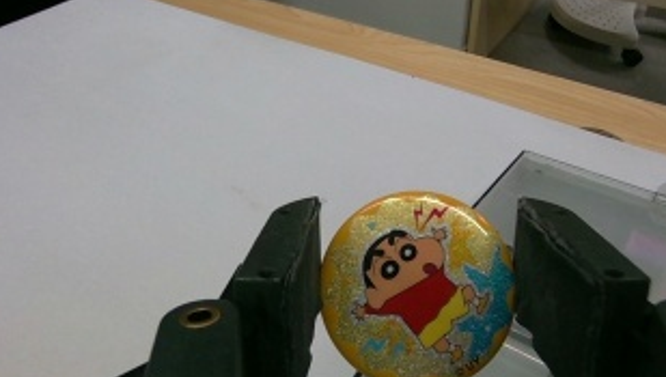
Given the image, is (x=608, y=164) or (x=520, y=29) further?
(x=520, y=29)

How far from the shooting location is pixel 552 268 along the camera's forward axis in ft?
0.247

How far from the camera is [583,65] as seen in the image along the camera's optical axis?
151.5cm

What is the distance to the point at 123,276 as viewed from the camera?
0.829 ft

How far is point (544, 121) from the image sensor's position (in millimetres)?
320

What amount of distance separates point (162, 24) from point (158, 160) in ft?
0.713

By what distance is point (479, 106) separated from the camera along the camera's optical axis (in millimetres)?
339

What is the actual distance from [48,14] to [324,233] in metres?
0.437

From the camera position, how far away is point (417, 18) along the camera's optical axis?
1.473 m

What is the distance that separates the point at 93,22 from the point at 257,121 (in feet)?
0.865

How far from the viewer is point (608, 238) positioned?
240mm

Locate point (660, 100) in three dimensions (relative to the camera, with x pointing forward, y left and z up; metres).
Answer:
(1.340, -0.996, 0.270)

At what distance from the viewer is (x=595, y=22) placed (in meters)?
1.523

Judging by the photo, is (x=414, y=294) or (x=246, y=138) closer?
(x=414, y=294)

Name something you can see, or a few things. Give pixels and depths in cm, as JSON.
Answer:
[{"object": "round yellow badge", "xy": [417, 291], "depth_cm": 8.8}]

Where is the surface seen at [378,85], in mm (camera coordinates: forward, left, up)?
(370, -36, 81)

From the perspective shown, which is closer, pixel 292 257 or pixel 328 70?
pixel 292 257

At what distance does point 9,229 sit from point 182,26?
0.865 feet
